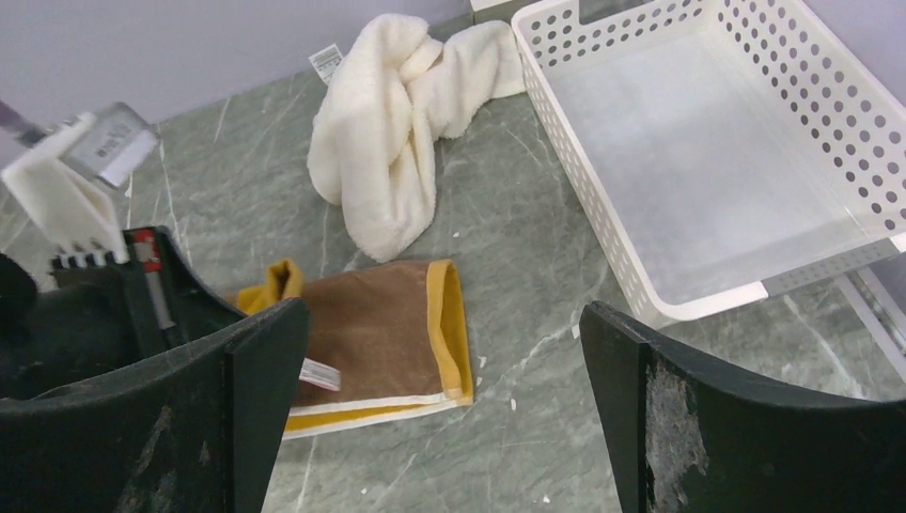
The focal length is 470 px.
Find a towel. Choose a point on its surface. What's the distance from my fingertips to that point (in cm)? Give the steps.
Where the fingertips would meet: at (443, 312), depth ≈ 14.9 cm
Towel: at (388, 336), depth ≈ 37.6 cm
Forward = object depth - fingertip depth = 37.6 - 14.9 = 22.7 cm
Right of the fingertips ≈ -5.4 cm
Down from the fingertips ≈ 4.8 cm
Straight-line distance = sqrt(forward^2 + right^2 + down^2) = sqrt(22.7^2 + (-5.4)^2 + 4.8^2) = 23.8 cm
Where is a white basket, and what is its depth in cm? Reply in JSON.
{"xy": [724, 125], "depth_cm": 41.1}
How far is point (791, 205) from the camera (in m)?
0.371
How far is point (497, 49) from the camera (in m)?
0.478
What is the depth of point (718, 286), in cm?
35.7
